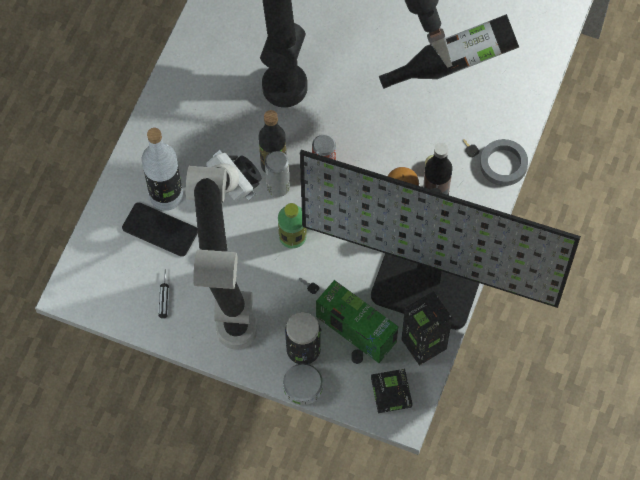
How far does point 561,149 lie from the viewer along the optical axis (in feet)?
15.78

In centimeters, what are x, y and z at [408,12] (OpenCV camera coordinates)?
(21.1, -54.1, 414.6)

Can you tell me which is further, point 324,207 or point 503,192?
point 503,192

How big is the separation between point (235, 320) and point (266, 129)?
1.435 ft

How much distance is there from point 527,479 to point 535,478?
0.068 ft

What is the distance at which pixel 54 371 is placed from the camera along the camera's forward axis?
14.932 ft

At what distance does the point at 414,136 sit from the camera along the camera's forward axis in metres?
4.01

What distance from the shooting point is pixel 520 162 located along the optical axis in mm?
3971

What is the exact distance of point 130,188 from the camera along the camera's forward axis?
3.96 m

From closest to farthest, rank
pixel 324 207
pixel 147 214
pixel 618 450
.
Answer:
pixel 324 207 < pixel 147 214 < pixel 618 450

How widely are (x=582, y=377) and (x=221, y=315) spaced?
1266 mm

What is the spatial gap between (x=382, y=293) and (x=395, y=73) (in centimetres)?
48.9

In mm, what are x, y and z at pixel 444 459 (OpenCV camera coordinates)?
(318, 560, 4448)

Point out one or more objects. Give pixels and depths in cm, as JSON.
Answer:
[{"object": "box", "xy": [356, 321], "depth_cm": 372.1}, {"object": "phone", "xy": [160, 229], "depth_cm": 390.8}]

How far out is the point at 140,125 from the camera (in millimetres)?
4026

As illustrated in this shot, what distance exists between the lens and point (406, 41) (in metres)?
4.11

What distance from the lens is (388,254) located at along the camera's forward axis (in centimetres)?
387.8

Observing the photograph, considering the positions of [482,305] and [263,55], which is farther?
[482,305]
